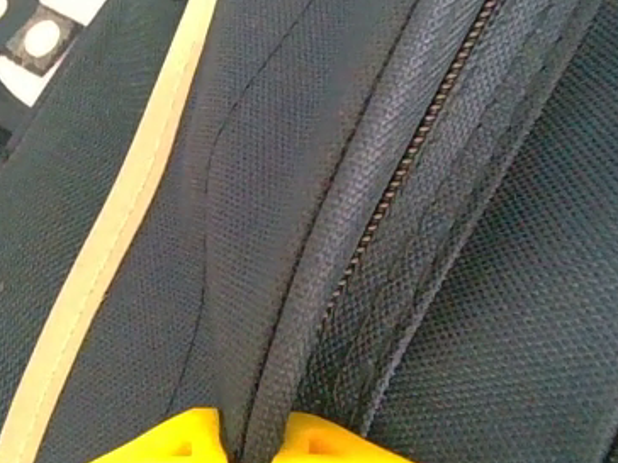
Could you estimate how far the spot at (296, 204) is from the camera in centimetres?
~8.2 cm.
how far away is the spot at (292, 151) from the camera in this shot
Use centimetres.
~8.6 cm.
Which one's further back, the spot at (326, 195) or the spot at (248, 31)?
The spot at (248, 31).
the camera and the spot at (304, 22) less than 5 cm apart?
Nope.
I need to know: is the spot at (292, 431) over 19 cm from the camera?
Nope.
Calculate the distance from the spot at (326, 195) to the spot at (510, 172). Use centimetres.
~2.6 cm.
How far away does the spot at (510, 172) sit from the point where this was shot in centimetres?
~8.8 cm.
